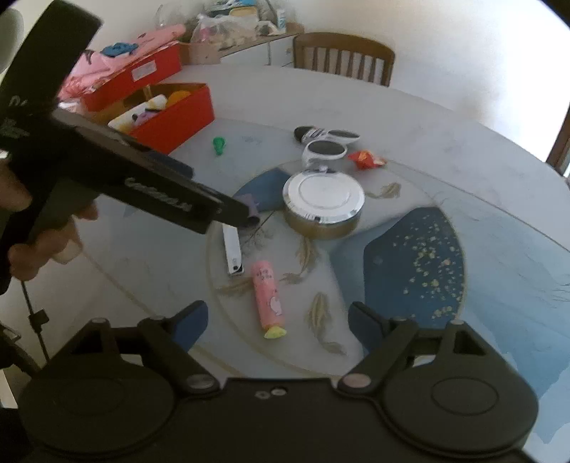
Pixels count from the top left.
1. Does the pink tube measure wider than 38 mm across? Write 1 for yes and 0 for no.
0
2. How far back from the lens is the pink tube? In mm, please. Tell me briefly.
The pink tube sits about 189 mm away.
